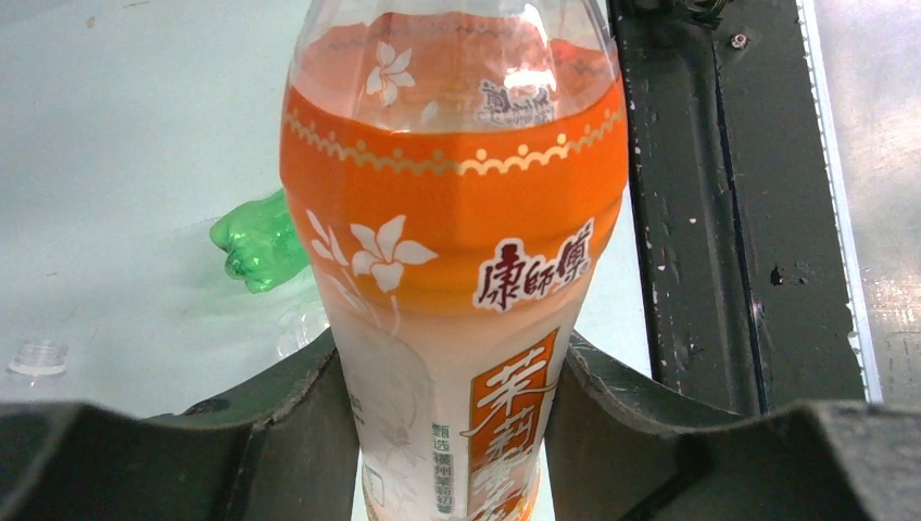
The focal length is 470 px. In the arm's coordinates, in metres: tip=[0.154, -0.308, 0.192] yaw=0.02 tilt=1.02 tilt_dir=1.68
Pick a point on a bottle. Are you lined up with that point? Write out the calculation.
Bottle: pixel (455, 111)
Spot straight below the gripper: (456, 316)
Offset right in the picture: about 0.016 m
Offset up in the picture: about 0.026 m
Picture right, in the arm's axes = (cos(yaw), sin(yaw)) = (cos(0.02), sin(0.02)) = (1.000, 0.020)
Picture up, in the arm's axes = (-sin(yaw), cos(yaw)) = (-0.020, 1.000)
Move = offset right * picture right + offset up * picture up = 0.016 * (1.000, 0.020) + 0.026 * (-0.020, 1.000) = (0.015, 0.026) m
Goal = tip + move = (0.154, -0.308) + (0.015, 0.026) = (0.169, -0.282) m
Length of the move = sqrt(0.015^2 + 0.026^2) = 0.030 m
Lined up (within 0.02 m)? 0.030 >= 0.02, so no
